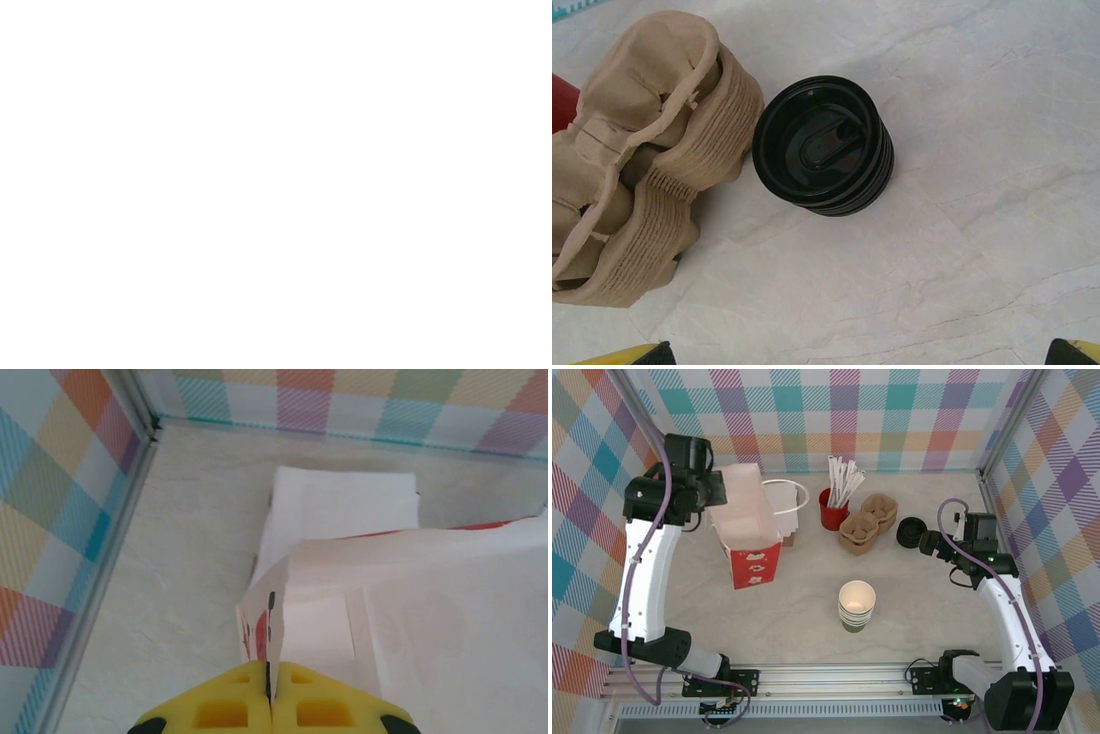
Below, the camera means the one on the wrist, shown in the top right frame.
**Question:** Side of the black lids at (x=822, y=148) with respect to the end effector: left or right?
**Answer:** Left.

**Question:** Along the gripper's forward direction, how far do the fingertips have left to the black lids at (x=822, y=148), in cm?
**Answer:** Around 19.0 cm.

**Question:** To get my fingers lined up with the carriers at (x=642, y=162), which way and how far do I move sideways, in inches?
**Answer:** Left 5.8 in.

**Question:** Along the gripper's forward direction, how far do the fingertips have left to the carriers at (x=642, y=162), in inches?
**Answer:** Around 7.1 in.

